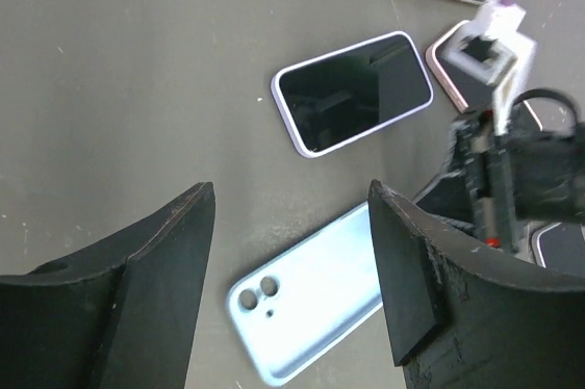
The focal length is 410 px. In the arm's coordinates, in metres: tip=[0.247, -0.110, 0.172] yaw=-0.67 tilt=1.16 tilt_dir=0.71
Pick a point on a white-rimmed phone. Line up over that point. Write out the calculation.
White-rimmed phone: pixel (338, 97)
Where the gripper would land: (203, 216)
Gap right in the picture ≈ 0.104 m
Gap up in the picture ≈ 0.099 m
Picture right, in the arm's axes = (cos(yaw), sin(yaw)) = (cos(-0.67), sin(-0.67)) = (0.784, -0.621)
Picture up, in the arm's axes = (-sin(yaw), cos(yaw)) = (0.621, 0.784)
Move = gap right × picture right + gap up × picture up = 0.104 × (0.784, -0.621) + 0.099 × (0.621, 0.784) = (0.143, 0.013) m
Target = tip + move = (0.247, -0.110) + (0.143, 0.013) = (0.390, -0.097) m
Distance to move = √(0.143² + 0.013²) = 0.144 m
Lined up to begin with (within 0.02 m)? 0.144 ≥ 0.02, so no
